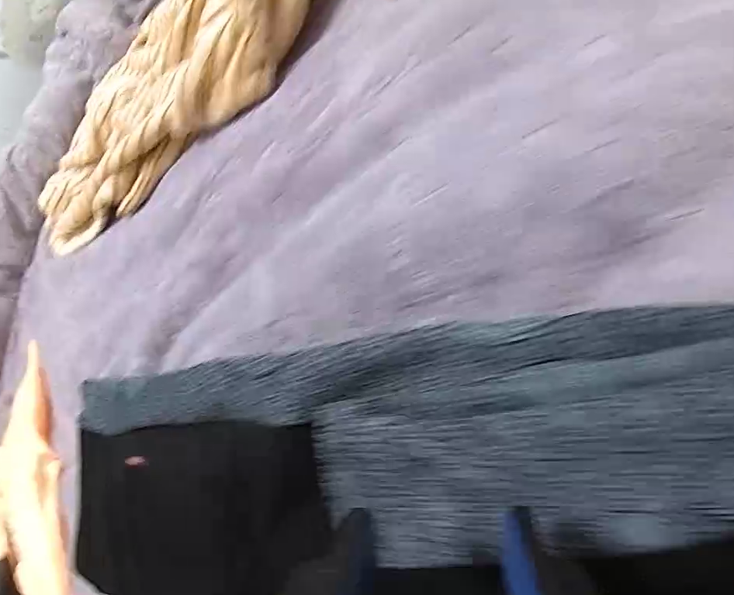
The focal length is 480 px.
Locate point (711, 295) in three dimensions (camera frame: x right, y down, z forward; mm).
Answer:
(106, -6, 121)

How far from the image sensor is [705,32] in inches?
5.58

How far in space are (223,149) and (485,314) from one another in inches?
10.23

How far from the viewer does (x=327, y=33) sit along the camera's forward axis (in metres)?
0.32

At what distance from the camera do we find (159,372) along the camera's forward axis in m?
0.30

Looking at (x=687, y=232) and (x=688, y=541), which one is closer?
(x=688, y=541)

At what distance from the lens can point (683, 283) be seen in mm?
128

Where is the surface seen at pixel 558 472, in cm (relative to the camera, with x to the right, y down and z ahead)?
(6.0, 5.4, 13.2)

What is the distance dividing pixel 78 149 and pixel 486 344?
2.099ft

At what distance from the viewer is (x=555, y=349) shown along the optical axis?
0.14m

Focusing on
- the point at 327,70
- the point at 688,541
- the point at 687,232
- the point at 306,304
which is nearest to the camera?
the point at 688,541

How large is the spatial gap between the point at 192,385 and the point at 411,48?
22.4cm

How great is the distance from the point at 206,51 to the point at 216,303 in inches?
8.04

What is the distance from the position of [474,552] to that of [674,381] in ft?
0.28

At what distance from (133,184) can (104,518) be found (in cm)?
29.9

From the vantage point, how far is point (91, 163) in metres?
0.55

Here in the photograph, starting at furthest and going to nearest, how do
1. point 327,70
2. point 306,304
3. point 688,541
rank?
point 327,70, point 306,304, point 688,541

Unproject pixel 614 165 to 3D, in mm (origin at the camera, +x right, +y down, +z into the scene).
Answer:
(86, -52, 152)

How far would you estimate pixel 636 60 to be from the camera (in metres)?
0.16

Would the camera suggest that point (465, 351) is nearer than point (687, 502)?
No

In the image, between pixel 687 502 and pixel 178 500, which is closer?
pixel 687 502

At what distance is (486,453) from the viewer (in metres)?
0.15

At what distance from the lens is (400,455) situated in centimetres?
16.8
